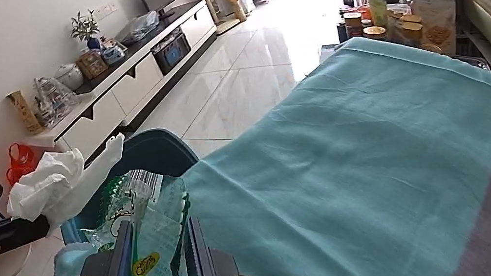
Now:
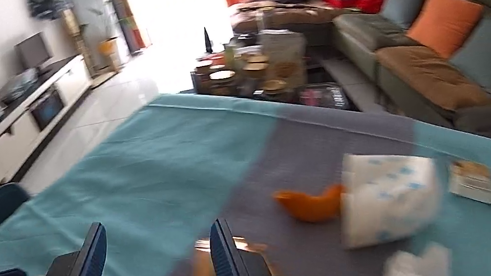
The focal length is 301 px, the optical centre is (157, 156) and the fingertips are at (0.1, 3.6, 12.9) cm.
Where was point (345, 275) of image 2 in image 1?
out of view
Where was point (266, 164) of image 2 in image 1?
out of view
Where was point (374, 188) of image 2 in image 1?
out of view
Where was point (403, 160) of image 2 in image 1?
out of view
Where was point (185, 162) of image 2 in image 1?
[426, 132]
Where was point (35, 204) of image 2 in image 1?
[219, 165]
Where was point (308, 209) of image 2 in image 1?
out of view
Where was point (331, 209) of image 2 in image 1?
out of view
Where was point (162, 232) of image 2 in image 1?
[421, 230]
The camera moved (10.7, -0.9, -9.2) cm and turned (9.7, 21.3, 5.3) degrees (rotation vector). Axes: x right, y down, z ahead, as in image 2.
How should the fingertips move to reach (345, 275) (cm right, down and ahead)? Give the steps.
In image 1: out of view, so can't triangulate
Depth by eye ≈ 16.8 cm
Right of the camera ≈ 13.2 cm
Down from the camera ≈ 8.4 cm
From the fingertips = (right, down, depth) − fingertips = (13.2, 8.4, 16.8) − (0.1, 3.6, 12.9) = (13.1, 4.8, 3.9) cm
Would closing now pinch that exact spot? no
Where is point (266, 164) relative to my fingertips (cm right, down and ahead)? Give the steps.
In image 1: out of view, so can't triangulate
Depth by eye ≈ 28.6 cm
Right of the camera ≈ 10.8 cm
Down from the camera ≈ 0.8 cm
From the fingertips = (right, down, depth) − fingertips = (10.8, 0.8, 28.6) − (0.1, 3.6, 12.9) = (10.7, -2.8, 15.7) cm
Would closing now pinch that exact spot? no
